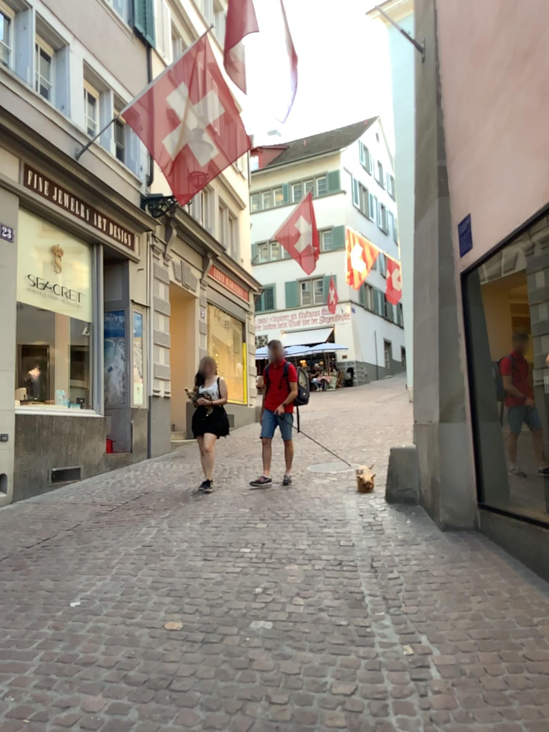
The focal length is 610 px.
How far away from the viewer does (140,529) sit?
4785 millimetres

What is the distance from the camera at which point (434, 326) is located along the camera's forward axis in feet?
16.1

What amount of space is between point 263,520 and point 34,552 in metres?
1.76

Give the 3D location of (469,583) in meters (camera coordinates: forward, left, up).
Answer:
(3.47, -1.12, -1.29)

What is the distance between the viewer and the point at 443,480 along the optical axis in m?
4.80

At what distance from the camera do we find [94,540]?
4512 millimetres

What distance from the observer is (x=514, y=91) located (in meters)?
3.68

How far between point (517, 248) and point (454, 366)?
3.60 ft

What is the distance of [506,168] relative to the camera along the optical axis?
3846mm

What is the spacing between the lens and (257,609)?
320 centimetres

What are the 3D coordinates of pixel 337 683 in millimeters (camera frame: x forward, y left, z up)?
(2477, -262, -1332)

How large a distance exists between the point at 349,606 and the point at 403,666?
25.5 inches

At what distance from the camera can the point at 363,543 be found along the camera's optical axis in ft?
14.1

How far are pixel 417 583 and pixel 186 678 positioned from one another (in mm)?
1554

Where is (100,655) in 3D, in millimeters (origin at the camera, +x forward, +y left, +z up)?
(2709, 776, -1329)

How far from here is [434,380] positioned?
15.8 ft

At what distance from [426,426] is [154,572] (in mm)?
2420

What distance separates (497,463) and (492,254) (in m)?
1.60
